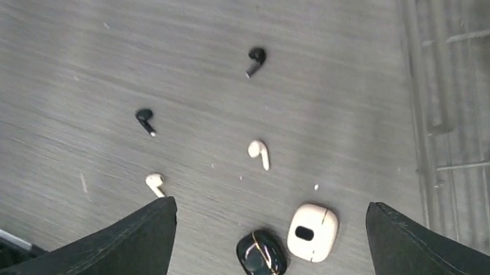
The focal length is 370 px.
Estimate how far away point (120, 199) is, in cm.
43.1
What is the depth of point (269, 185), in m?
0.387
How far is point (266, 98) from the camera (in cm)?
38.5
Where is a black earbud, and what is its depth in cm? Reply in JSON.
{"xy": [257, 53], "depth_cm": 37.7}
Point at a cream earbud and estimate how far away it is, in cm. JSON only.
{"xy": [257, 148], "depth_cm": 37.9}
